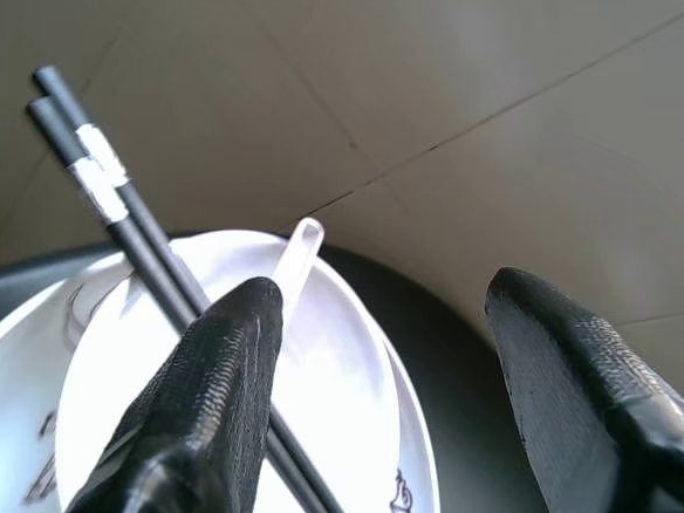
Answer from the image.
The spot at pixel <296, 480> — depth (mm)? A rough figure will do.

roughly 151 mm

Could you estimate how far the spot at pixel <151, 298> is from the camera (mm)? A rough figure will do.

roughly 146 mm

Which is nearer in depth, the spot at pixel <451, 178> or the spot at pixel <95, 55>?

the spot at pixel <451, 178>

